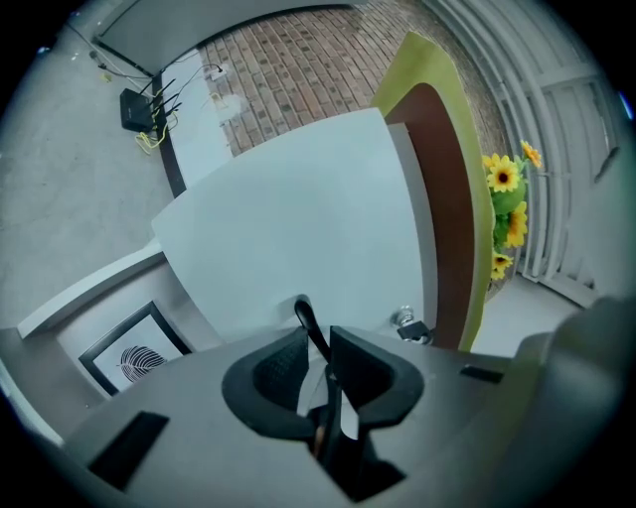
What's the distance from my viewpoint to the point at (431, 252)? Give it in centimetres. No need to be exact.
18 cm or so.
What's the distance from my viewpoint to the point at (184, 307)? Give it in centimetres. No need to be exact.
18 cm or so.
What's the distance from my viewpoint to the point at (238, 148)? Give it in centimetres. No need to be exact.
57 cm or so.
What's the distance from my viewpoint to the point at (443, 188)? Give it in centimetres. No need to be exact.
13 cm or so.
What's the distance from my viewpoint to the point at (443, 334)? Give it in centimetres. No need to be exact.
20 cm or so.
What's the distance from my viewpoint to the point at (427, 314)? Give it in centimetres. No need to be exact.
21 cm or so.
